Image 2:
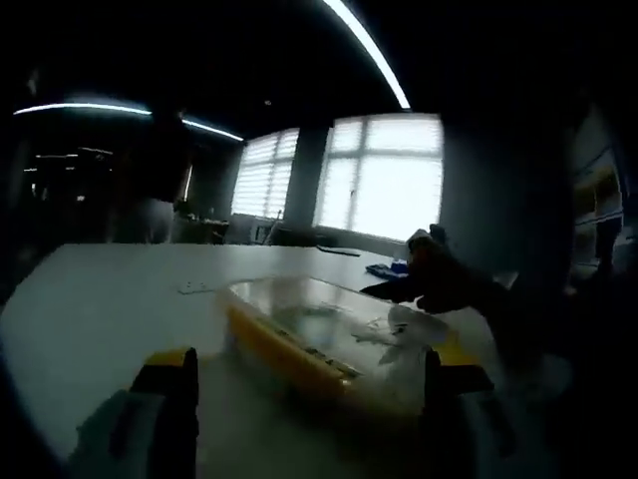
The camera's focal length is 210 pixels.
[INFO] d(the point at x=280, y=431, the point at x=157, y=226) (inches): 49.9
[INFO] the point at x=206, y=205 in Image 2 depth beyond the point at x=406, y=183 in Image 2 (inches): 109.4
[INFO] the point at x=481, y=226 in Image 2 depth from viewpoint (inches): 66.7
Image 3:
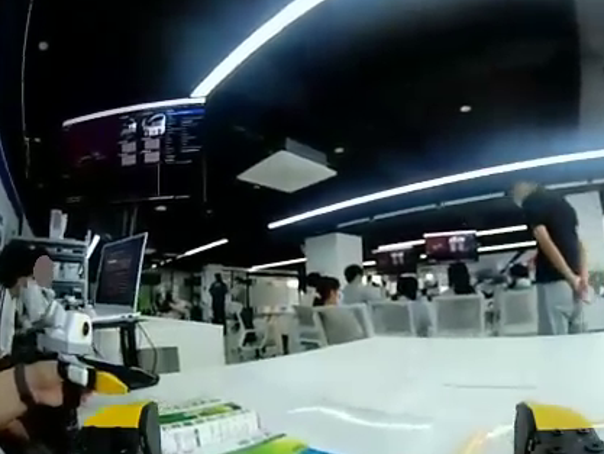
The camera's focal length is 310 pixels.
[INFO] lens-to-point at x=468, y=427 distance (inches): 11.4
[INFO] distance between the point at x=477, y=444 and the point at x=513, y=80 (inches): 130.7
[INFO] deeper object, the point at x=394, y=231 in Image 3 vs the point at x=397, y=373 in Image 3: point at x=394, y=231 in Image 3
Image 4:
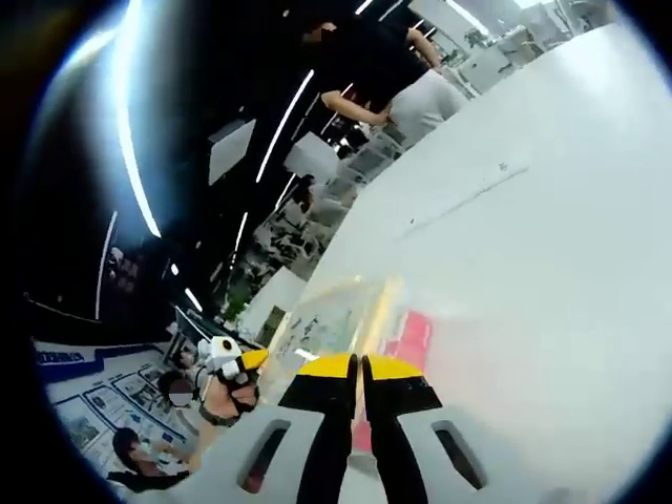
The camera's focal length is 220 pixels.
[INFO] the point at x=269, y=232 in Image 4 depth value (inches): 197.9
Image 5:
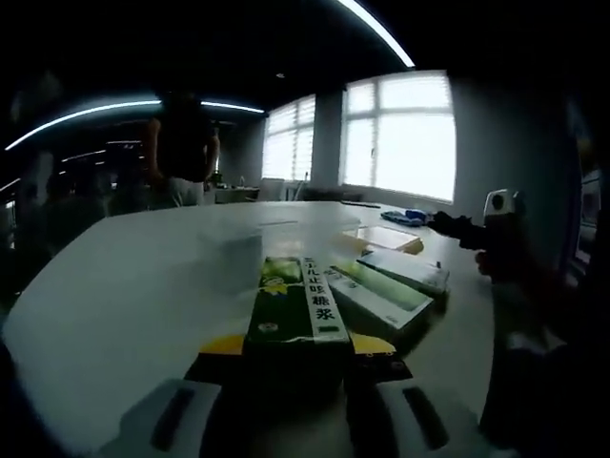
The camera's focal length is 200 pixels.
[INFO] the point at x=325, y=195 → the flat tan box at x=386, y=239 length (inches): 101.0
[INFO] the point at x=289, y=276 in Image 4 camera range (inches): 88.4
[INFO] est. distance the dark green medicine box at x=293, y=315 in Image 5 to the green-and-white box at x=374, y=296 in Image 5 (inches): 4.1
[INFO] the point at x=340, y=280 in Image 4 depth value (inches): 21.6
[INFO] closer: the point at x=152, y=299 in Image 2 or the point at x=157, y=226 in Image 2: point at x=152, y=299 in Image 2
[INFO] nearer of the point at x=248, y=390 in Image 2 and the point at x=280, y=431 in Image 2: point at x=280, y=431 in Image 2
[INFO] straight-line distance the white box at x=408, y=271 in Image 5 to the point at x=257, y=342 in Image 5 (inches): 8.7
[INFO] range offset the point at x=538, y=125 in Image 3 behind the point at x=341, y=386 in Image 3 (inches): 88.9
